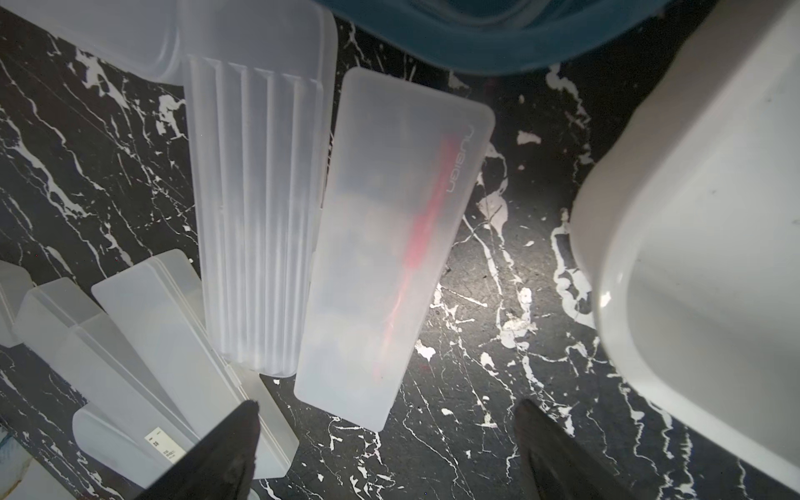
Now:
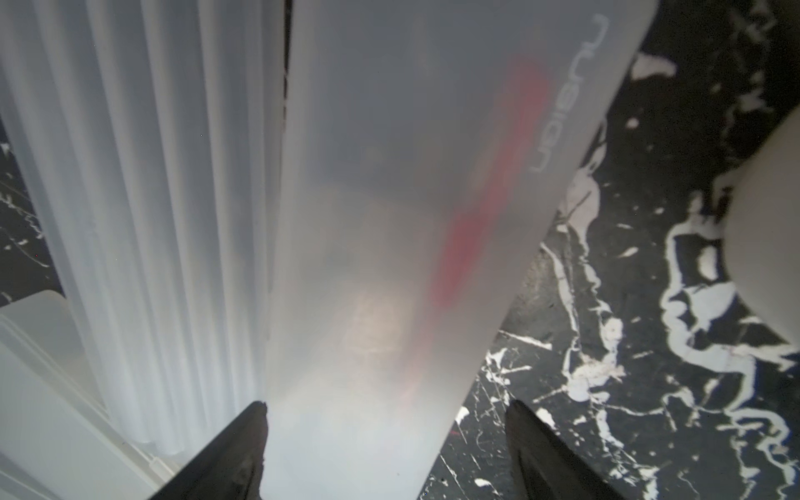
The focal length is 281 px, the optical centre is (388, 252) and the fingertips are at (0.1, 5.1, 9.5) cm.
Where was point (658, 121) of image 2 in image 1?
[535, 167]
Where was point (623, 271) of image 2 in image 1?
[527, 256]
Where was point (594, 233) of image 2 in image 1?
[506, 231]
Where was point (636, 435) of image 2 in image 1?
[552, 378]
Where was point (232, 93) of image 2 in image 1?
[304, 143]
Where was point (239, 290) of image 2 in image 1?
[294, 255]
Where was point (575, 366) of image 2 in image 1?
[504, 320]
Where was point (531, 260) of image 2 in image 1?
[469, 245]
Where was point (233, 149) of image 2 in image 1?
[301, 171]
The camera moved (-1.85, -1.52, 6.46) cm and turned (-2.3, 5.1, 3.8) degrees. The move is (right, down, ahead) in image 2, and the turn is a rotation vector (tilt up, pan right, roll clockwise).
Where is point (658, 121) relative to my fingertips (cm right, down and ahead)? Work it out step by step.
Match in image 1: (535, 167)
Lens distortion: small
Without the rotation = (535, 167) rotated by (2.3, -5.1, -3.8) degrees = (500, 150)
Shift in x = 500 - 658 = -158 px
Pixels from centre = 500 - 388 = 112 px
Depth = (focal length * move right - pixels from centre * move ahead) / shift = (281 * (-1.85) - 112 * 6.46) / (-158) = (-519.85 - 723.52) / (-158) = -1243.37 / (-158) = 7.9 cm
Right of the camera: about 7.6 cm
Down from the camera: about -3.5 cm
Offset = (right, down, depth) - fingertips = (7.6, -3.5, 7.9) - (0.1, 5.1, 9.5) = (7.5, -8.6, -1.6) cm
Would the fingertips close on that exact spot? no
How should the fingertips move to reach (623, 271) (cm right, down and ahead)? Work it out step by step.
Match in image 1: (527, 256)
Lens distortion: small
Without the rotation = (527, 256) rotated by (2.3, -5.1, -3.8) degrees = (497, 237)
Shift in x = 497 - 623 = -126 px
Pixels from centre = 497 - 388 = 109 px
Depth = (focal length * move right - pixels from centre * move ahead) / shift = (281 * (-1.85) - 109 * 6.46) / (-126) = (-519.85 - 704.14) / (-126) = -1223.99 / (-126) = 9.7 cm
Right of the camera = (x - centre x) * depth / focal length = (623 - 388) * 9.7 / 281 = 8.1 cm
Down from the camera = (y - centre y) * depth / focal length = (271 - 252) * 9.7 / 281 = 0.7 cm
Offset = (right, down, depth) - fingertips = (8.1, 0.7, 9.7) - (0.1, 5.1, 9.5) = (8.0, -4.4, 0.2) cm
Would the fingertips close on that exact spot? no
